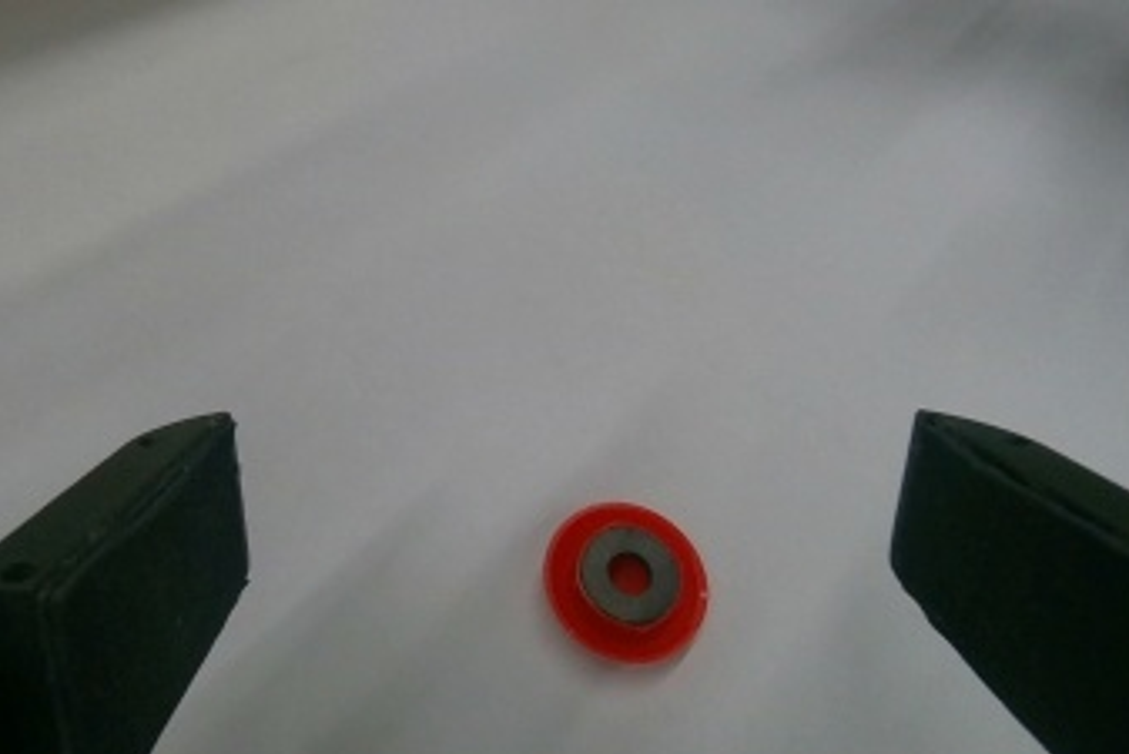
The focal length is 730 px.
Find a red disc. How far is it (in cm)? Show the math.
Location: (618, 641)
Edges: (566, 522), (689, 645)
Size in pixels = √((689 - 566)² + (645 - 522)²) = 174 px
Actual size ≈ 3.0 cm
Depth = focal length × actual size / size in pixels = 730 × 3.0 / 174 = 12.6 cm
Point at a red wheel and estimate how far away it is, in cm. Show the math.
Location: (624, 571)
Edges: (547, 583), (705, 583)
Size in pixels = 705 - 547 = 158 px
Actual size ≈ 2.9 cm
Depth = focal length × actual size / size in pixels = 730 × 2.9 / 158 = 13.4 cm
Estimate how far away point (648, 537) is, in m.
0.133
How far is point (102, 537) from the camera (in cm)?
6.5
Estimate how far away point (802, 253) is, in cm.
19.1
